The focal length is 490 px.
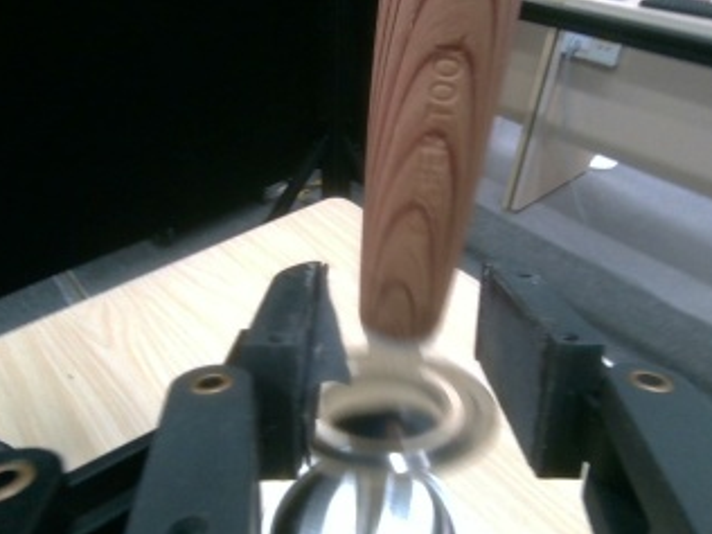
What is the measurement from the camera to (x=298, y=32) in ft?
4.17

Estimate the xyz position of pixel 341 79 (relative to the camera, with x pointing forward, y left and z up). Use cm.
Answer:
(131.4, 3.9, 50.2)

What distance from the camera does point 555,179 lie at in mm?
1931

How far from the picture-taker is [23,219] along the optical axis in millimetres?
1015

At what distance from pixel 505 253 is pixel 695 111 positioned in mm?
663

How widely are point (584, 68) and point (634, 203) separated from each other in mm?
732

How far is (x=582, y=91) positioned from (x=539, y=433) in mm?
1677

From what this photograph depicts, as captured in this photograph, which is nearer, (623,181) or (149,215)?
(149,215)

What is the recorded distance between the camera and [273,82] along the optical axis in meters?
1.29

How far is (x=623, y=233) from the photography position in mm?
1796

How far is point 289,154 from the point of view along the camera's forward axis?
1463 millimetres

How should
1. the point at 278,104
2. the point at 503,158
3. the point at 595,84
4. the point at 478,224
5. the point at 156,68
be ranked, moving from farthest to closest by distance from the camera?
the point at 503,158 > the point at 478,224 > the point at 595,84 > the point at 278,104 > the point at 156,68

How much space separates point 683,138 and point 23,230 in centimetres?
167.5

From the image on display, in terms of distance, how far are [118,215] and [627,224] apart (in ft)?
5.67

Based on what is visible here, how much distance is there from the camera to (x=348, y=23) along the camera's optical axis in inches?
48.14

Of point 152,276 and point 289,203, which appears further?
point 289,203

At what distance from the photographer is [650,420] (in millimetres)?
61

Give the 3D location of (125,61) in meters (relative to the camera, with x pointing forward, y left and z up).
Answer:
(0.997, 0.472, 0.419)

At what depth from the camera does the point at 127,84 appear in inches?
40.35

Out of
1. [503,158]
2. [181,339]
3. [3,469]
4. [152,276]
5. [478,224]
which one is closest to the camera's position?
[3,469]

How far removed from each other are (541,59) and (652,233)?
2.609ft

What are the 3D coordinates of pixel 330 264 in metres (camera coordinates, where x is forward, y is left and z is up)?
(0.567, 0.030, 0.003)

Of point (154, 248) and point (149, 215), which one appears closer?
point (149, 215)
